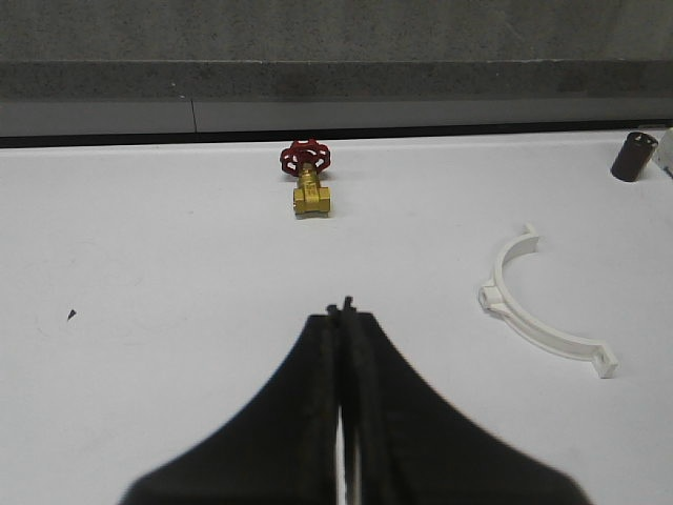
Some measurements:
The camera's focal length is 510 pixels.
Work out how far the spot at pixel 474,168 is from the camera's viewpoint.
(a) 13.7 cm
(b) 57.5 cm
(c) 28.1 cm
b
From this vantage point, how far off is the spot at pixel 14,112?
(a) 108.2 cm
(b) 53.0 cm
b
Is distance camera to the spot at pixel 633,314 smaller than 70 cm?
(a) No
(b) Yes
b
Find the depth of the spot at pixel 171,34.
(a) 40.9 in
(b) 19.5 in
b
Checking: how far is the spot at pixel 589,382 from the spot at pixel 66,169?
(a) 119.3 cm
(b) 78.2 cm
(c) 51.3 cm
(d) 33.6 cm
c
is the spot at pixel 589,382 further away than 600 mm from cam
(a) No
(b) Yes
a
